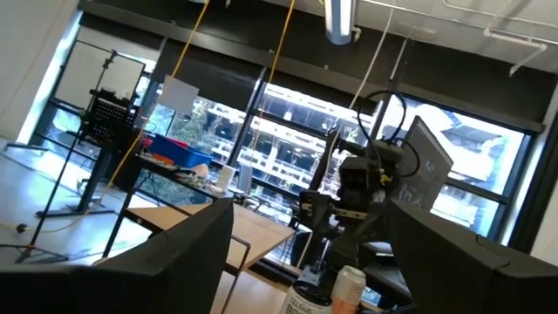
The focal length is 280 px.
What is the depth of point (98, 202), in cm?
311.5
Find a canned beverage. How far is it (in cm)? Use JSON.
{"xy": [350, 286], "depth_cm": 64.5}
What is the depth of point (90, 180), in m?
2.719
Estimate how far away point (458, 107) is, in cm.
310.6
